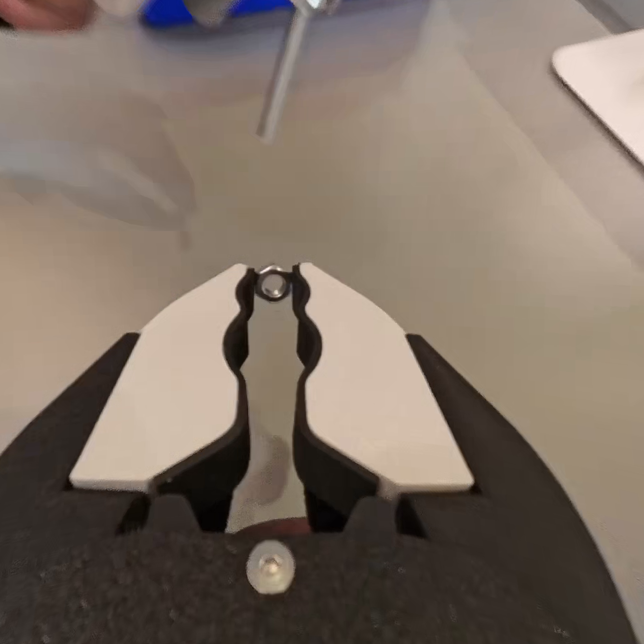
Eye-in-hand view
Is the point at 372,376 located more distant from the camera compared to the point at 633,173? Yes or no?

No.

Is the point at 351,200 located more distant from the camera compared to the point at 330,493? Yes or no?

Yes.

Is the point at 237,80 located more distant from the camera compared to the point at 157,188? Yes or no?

Yes.

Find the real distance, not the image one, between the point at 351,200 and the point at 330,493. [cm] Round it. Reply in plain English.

About 21 cm.

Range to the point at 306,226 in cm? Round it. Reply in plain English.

The depth is 24 cm.

